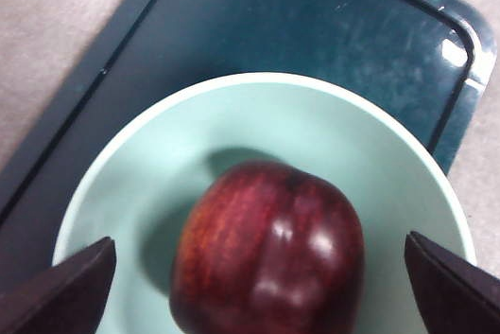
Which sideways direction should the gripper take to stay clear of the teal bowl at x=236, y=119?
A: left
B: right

B

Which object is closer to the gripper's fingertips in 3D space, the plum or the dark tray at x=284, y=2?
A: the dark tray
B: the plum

B

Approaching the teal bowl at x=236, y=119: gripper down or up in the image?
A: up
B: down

A

